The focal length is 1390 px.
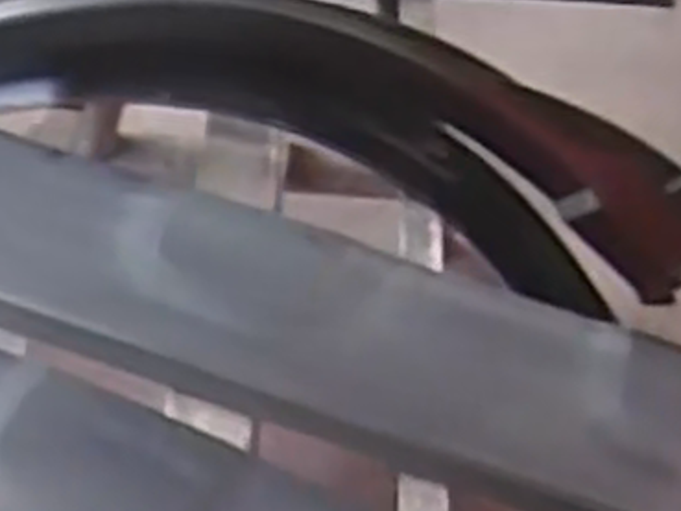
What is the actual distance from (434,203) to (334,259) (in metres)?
0.121

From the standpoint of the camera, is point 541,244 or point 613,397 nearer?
point 613,397

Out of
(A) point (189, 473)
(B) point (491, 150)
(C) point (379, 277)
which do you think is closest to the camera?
(A) point (189, 473)

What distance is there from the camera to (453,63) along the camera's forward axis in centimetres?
90.8

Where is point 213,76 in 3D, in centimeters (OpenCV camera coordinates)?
(-8.1, -11.5, 88.2)

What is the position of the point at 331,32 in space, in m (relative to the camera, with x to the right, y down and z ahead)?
(-0.006, -0.140, 0.864)

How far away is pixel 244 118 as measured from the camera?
35.43 inches

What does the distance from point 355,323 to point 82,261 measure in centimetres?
16.2

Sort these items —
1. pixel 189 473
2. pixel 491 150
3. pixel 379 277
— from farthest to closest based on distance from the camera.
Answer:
pixel 491 150, pixel 379 277, pixel 189 473

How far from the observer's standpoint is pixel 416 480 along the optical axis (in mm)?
756

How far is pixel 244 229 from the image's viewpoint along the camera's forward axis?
82.2 cm

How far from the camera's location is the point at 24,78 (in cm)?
90.0

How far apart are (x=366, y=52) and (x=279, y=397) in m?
0.238

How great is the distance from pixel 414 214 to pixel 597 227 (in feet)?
0.508

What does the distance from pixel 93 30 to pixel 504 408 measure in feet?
1.140

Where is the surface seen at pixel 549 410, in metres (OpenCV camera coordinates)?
(0.113, 0.084, 0.763)

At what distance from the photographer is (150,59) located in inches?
34.58

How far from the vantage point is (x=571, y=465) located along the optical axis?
74.5 cm

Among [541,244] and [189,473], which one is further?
[541,244]

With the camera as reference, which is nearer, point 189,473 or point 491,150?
point 189,473

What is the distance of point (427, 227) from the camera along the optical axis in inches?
34.42

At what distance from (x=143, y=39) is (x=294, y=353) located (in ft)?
0.770

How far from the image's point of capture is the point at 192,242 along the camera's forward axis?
0.809 metres
